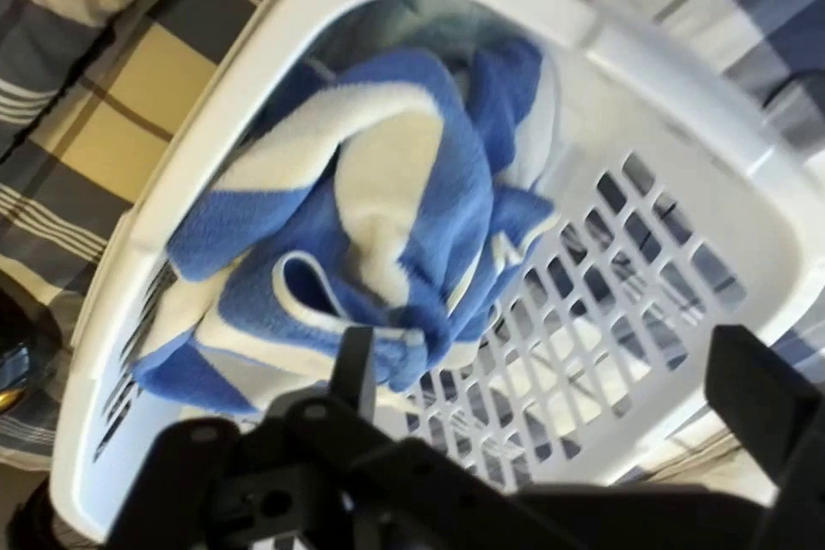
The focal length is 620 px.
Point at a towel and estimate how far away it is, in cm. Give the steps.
Position in the image: (370, 220)
Endpoints: (173, 235), (554, 218)
Apparent span = sqrt((554 - 173)^2 + (235 - 218)^2) = 381 px
Real span: about 25.2 cm
Distance from the camera = focal length * real span / apparent span = 620 * 25.2 / 381 = 41.0 cm
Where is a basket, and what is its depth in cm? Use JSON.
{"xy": [686, 248], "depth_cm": 49.1}
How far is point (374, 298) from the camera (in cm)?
40.0
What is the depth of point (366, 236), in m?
0.39
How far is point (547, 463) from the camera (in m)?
0.58
